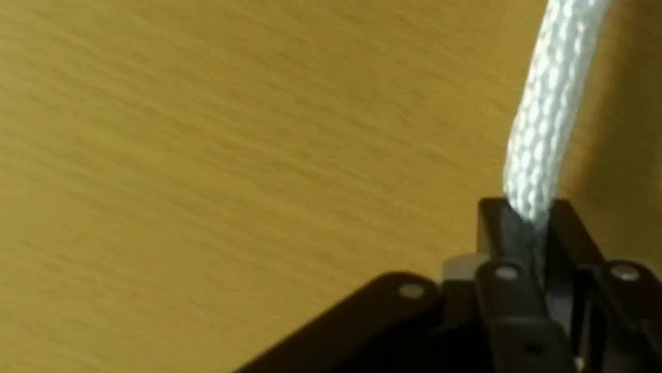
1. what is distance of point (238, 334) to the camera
0.212 m
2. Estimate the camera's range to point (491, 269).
0.127 m
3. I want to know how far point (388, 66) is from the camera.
0.175 m
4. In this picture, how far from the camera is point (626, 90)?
0.169 m
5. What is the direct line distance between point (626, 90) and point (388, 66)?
0.063 m
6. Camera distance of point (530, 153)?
0.154 m
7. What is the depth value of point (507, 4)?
0.165 m
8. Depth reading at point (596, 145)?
0.175 m
